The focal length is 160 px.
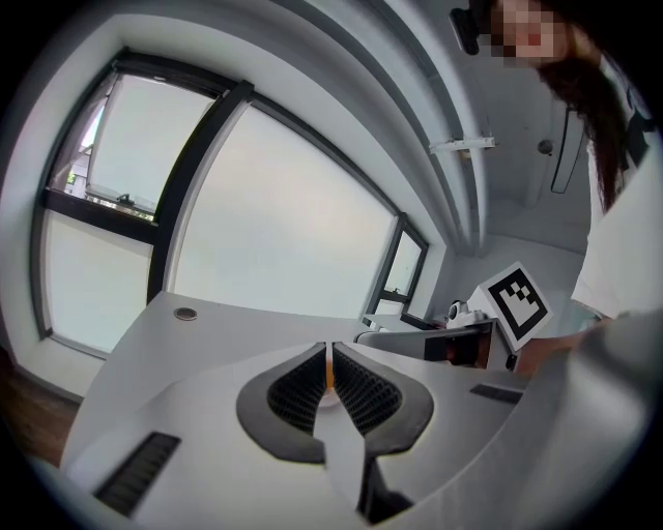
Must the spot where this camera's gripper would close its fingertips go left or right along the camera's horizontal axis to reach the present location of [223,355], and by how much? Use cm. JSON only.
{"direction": "left", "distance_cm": 22.9}

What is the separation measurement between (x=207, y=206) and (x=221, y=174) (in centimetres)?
17.6

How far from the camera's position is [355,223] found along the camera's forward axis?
1217 millimetres

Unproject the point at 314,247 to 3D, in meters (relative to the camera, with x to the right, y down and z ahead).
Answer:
(-0.111, -0.122, 1.046)

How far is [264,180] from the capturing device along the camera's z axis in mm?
760

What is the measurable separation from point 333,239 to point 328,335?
0.73 meters

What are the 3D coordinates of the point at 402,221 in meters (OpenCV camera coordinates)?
(0.719, -0.453, 1.462)

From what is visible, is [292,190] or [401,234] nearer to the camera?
[292,190]

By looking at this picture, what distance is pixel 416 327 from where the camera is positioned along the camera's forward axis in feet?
3.81

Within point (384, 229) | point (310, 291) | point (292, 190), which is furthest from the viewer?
point (384, 229)

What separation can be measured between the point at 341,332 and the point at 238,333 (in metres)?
0.39

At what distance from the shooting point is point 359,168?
3.409 ft

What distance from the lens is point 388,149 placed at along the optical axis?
0.80 metres

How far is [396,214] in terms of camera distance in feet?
4.79

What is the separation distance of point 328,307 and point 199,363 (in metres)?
1.08

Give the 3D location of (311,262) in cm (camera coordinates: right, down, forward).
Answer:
(-13.3, -2.4, 105.6)

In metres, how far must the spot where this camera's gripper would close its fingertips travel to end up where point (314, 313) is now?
1.11

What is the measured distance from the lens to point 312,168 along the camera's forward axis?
90.1 centimetres

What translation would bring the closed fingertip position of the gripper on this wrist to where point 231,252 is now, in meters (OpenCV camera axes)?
(-0.533, -0.127, 0.636)

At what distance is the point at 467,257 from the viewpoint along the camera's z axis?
2.21 m

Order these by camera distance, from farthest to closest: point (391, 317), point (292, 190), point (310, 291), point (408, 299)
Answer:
1. point (408, 299)
2. point (391, 317)
3. point (310, 291)
4. point (292, 190)

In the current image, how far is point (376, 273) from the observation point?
4.948ft

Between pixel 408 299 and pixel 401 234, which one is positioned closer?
pixel 401 234

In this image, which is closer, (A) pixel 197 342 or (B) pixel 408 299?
(A) pixel 197 342

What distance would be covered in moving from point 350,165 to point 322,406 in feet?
4.08

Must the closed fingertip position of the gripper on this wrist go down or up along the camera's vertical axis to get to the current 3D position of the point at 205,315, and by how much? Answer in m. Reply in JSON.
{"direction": "down", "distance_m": 0.085}

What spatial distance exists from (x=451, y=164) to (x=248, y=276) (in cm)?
152.3
